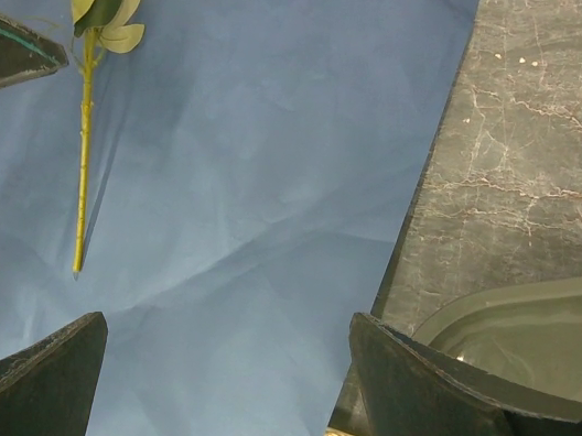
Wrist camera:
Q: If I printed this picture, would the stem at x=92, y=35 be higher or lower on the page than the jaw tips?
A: The stem at x=92, y=35 is higher in the picture.
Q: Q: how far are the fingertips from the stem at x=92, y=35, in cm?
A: About 30.4 centimeters from the stem at x=92, y=35.
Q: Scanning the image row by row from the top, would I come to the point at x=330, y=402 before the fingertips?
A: No.
